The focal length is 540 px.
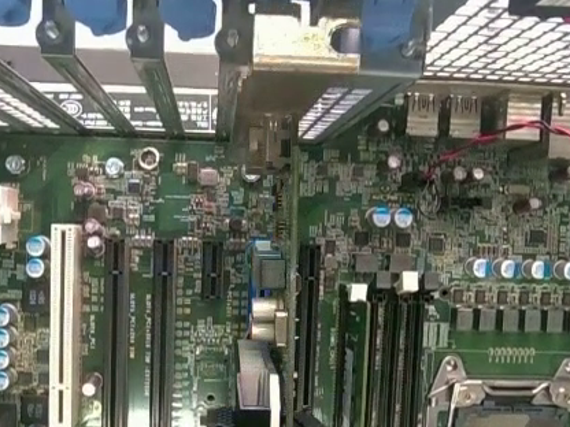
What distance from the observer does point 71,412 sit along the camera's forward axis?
0.687 ft

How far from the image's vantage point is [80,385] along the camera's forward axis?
0.720 ft

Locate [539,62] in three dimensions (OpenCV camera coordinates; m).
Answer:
(0.083, -0.049, 0.189)

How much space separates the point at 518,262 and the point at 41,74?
20.9cm

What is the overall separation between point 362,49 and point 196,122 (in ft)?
0.306

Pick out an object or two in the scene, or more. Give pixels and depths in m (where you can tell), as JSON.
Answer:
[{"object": "gpu", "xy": [258, 403]}, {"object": "motherboard", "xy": [456, 226], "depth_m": 0.246}]

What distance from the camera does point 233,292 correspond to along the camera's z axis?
0.232m

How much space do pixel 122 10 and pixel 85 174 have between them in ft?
0.403

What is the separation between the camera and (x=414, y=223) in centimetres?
24.4

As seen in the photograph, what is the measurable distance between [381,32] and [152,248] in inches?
5.59

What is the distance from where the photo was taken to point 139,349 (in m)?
0.225

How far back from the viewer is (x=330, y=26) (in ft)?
0.414

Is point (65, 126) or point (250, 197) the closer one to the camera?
point (65, 126)

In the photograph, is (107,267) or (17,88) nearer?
(17,88)

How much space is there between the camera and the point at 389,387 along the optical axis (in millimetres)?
239

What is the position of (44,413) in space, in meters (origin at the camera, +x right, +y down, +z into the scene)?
(-0.102, 0.085, 0.215)

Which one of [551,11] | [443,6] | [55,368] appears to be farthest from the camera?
[55,368]

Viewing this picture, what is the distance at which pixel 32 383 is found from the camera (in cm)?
21.8
